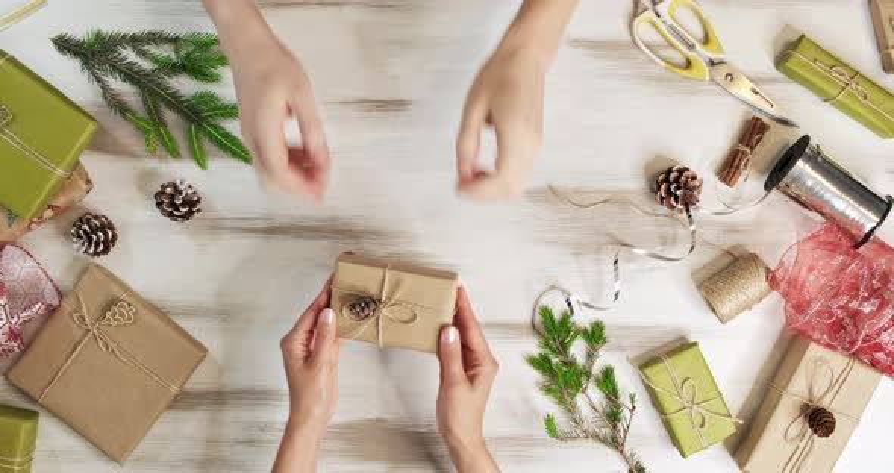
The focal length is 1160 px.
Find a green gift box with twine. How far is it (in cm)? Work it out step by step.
Pixel: (688, 399)
Endpoints: (665, 353), (711, 444)
Apparent span = √((711 - 665)² + (444 - 353)²) = 102 px
Actual span ≈ 10.4 cm
Depth = focal length × actual span / apparent span = 1160 × 10.4 / 102 = 118.3 cm
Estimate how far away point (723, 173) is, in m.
1.198
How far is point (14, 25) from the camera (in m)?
1.175
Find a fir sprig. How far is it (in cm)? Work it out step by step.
Pixel: (156, 85)
Endpoints: (58, 35), (250, 156)
Apparent span = √((250 - 58)² + (156 - 35)²) = 227 px
Actual span ≈ 23.0 cm
Depth = focal length × actual span / apparent span = 1160 × 23.0 / 227 = 117.5 cm
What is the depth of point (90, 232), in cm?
116.2
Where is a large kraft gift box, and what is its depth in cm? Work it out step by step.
Pixel: (108, 363)
Endpoints: (40, 332), (178, 393)
Apparent span = √((178 - 40)² + (393 - 332)²) = 151 px
Actual span ≈ 15.3 cm
Depth = focal length × actual span / apparent span = 1160 × 15.3 / 151 = 117.5 cm
